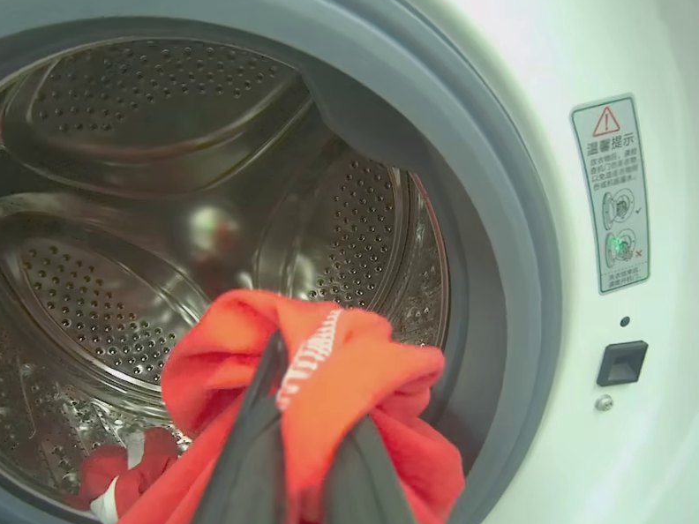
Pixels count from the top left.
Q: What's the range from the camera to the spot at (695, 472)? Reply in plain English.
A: 0.235 m from the camera.
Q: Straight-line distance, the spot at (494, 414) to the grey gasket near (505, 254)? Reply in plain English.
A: I get 0.076 m.
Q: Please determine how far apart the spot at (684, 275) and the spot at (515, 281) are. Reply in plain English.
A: I get 0.076 m.
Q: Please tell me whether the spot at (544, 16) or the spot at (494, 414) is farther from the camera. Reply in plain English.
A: The spot at (494, 414) is further.
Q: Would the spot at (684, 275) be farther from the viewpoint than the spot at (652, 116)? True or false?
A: true
